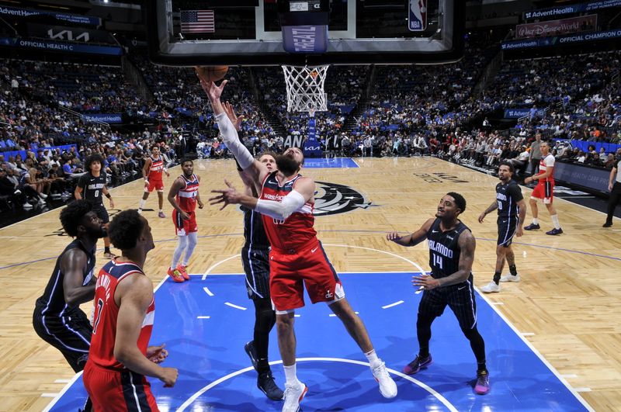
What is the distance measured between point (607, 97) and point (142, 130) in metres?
25.8

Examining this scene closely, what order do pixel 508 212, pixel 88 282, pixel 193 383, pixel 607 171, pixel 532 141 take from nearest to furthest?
pixel 88 282 < pixel 193 383 < pixel 508 212 < pixel 607 171 < pixel 532 141

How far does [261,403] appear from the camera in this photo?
3896 mm

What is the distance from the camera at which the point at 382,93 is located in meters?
36.3

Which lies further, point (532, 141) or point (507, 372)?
point (532, 141)

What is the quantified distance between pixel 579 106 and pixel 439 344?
25.1 metres

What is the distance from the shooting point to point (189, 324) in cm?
537

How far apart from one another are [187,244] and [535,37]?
33438 millimetres

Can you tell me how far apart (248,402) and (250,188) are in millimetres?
1773

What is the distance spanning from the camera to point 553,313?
559 cm

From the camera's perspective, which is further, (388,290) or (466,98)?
(466,98)

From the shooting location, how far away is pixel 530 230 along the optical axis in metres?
9.66

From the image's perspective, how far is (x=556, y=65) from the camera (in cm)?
3269

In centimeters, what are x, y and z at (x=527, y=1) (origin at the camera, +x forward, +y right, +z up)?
(3522, 1583, 1496)

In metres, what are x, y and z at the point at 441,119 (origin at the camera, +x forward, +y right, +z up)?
(31.06, 8.42, 5.55)

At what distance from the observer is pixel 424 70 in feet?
125

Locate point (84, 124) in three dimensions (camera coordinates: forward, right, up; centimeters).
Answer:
(2545, -1193, 430)

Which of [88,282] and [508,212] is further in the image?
[508,212]

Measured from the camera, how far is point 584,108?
2450 centimetres

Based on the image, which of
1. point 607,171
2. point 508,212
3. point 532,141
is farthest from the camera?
point 532,141

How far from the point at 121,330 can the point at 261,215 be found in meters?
2.00

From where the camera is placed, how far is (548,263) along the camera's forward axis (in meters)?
7.51

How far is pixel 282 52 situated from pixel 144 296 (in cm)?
308
